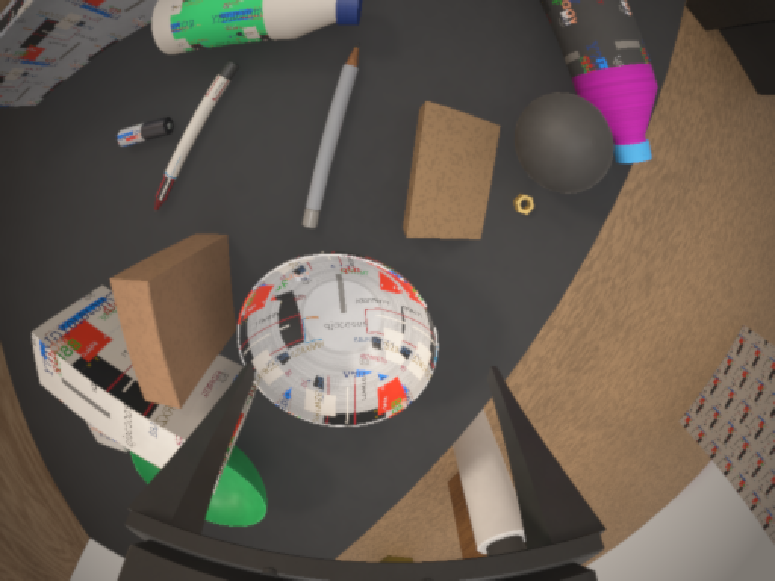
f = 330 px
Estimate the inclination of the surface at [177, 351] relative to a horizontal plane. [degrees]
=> 90
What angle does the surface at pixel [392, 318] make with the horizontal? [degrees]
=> 41
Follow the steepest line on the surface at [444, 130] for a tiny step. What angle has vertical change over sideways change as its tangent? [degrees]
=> 27
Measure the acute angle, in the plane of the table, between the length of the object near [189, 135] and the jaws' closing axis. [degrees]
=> 53
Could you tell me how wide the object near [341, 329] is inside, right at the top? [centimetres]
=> 13
